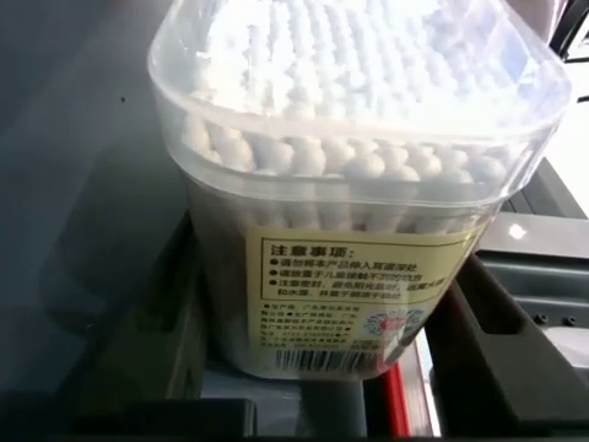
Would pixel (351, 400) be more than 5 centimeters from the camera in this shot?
yes
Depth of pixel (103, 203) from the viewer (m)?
around 0.128 meters
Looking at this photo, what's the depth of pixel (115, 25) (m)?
around 0.196 meters
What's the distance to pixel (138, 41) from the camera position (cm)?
around 19.3 centimeters
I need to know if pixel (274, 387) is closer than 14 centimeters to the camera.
yes
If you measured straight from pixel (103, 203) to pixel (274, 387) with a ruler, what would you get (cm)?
around 7.9 centimeters
